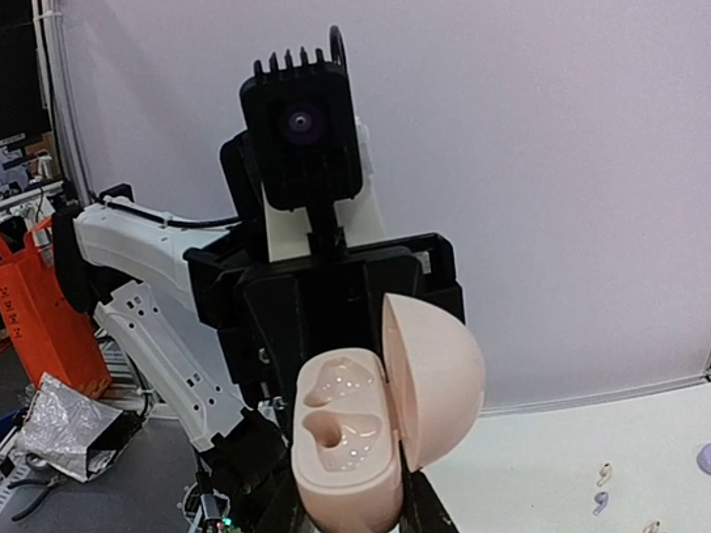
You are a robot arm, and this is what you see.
Give me the range from the camera to the point at (609,392).
Answer:
0.659 m
Seen from the camera, which is farther off, the point at (401,93) or the point at (139,346)?
Answer:
The point at (401,93)
hey which is further back, the point at (245,317) or the point at (520,18)
Answer:
The point at (520,18)
How far is the point at (576,362) beyond the point at (533,202) as seen from the camera?
Answer:
0.100 m
Length of the straight line joining the point at (245,317) and the point at (401,93)?
Answer:
0.415 m
distance from the point at (139,346) to the point at (609,392)?
Answer:
0.711 m
